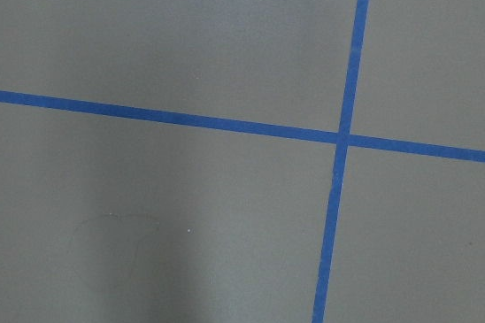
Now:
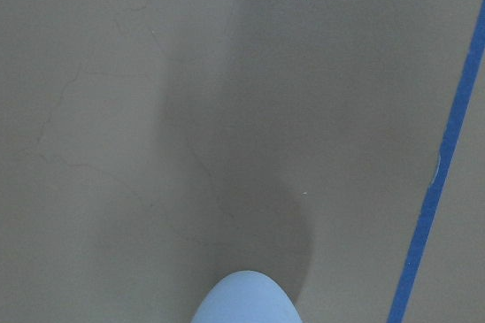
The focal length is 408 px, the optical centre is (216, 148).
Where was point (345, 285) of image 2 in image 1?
out of view
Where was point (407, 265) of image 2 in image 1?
out of view
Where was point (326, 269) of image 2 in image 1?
out of view
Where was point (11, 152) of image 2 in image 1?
out of view
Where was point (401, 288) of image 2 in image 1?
out of view
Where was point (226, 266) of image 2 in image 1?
out of view
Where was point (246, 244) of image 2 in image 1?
out of view
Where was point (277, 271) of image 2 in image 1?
out of view
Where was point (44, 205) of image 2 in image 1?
out of view
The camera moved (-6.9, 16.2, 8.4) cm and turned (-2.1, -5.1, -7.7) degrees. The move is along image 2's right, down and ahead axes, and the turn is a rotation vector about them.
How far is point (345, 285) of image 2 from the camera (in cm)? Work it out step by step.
In image 1: out of view, so can't triangulate
Estimated depth ≈ 29.7 cm
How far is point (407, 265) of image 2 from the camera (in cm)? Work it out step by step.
In image 1: out of view, so can't triangulate
Estimated depth ≈ 29.2 cm
